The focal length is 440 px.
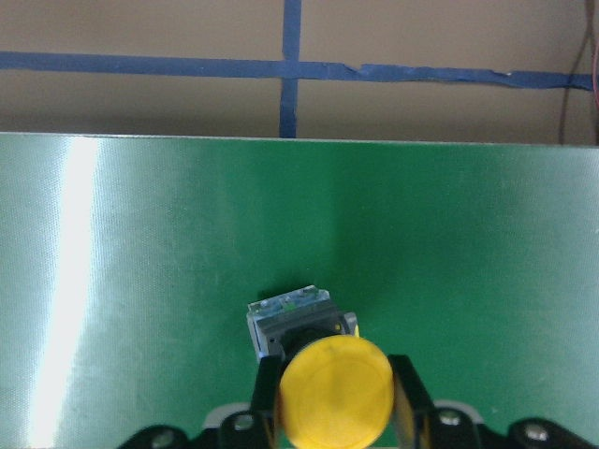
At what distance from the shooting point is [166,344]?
0.205m

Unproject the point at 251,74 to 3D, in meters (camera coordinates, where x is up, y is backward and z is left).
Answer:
(0.088, -0.256, 0.029)

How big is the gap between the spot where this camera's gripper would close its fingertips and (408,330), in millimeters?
64

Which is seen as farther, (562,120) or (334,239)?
(562,120)

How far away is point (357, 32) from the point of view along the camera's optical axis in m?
0.254

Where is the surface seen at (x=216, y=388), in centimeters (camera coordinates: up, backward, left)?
(-7.9, -20.9, 4.1)

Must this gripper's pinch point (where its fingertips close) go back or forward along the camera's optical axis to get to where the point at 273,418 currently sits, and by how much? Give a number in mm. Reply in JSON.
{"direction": "back", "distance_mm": 39}

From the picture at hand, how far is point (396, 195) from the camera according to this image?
0.200 metres

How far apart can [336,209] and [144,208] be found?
0.087 m

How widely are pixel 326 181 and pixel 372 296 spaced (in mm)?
59

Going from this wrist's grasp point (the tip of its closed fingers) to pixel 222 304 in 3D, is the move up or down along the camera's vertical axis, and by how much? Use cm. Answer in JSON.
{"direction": "up", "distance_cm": 2.0}

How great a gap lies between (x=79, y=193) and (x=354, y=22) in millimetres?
176

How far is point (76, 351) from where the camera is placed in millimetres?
204

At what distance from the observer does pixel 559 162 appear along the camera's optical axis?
0.660 feet

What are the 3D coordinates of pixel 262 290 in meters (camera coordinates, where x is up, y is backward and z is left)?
(-0.031, -0.204, 0.018)

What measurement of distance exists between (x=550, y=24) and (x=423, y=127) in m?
0.095

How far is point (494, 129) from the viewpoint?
26.7 cm

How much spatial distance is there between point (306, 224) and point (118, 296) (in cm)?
9.3

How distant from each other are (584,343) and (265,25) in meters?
0.240

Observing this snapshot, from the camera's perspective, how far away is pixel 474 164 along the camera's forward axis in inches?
7.85

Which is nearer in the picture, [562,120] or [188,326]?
[188,326]

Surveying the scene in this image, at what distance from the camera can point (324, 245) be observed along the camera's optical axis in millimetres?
202

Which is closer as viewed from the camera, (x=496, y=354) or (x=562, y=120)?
(x=496, y=354)

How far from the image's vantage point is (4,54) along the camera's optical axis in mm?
249

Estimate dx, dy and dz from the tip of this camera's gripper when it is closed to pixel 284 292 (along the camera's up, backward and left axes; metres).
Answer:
(0.026, -0.044, 0.020)
